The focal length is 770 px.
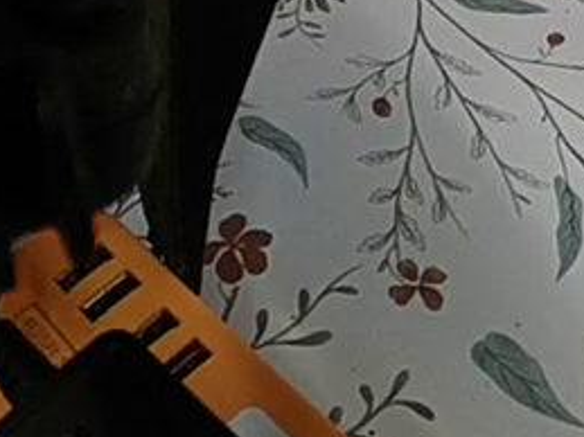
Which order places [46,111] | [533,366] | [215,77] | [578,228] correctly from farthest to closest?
1. [578,228]
2. [533,366]
3. [215,77]
4. [46,111]

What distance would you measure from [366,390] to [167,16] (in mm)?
94

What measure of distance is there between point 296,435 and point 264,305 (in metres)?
0.055

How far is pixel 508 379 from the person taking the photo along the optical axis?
16.9 cm

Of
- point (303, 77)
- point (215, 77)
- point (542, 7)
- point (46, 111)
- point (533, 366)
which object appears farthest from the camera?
point (542, 7)

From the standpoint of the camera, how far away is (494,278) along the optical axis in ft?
0.609

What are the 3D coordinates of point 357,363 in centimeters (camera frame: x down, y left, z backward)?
(3.3, -1.5, -17.2)

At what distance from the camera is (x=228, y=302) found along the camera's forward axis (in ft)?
0.600

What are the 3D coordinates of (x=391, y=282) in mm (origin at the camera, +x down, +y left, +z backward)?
(16, -24, -185)

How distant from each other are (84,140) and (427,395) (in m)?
0.140

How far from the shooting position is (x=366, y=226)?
0.643ft

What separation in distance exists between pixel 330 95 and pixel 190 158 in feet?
0.322

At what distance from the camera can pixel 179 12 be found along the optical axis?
0.118 meters

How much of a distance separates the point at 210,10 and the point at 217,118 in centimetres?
2.0

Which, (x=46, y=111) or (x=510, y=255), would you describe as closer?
(x=46, y=111)

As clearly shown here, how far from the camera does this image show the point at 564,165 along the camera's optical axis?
0.209 meters

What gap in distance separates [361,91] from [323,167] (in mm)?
33

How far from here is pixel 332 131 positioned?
0.217 m

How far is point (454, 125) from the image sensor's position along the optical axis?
8.59 inches

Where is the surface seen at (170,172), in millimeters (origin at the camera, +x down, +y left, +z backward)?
(-8, 22, -137)

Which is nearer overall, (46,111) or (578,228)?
(46,111)

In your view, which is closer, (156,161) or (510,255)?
(156,161)

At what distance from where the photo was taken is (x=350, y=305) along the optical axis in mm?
182
